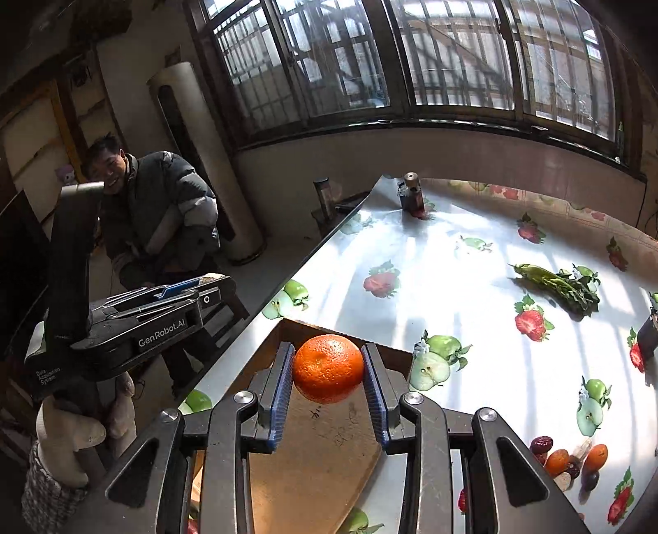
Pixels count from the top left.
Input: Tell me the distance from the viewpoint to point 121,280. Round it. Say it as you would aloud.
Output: Eighty-three centimetres
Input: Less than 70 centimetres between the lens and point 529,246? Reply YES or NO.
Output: YES
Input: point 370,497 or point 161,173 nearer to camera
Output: Point 370,497
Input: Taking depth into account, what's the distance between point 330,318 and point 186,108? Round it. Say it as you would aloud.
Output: One hundred seventy-four centimetres
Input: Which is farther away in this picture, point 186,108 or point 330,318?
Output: Point 186,108
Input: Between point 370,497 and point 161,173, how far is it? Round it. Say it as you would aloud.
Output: One hundred ten centimetres
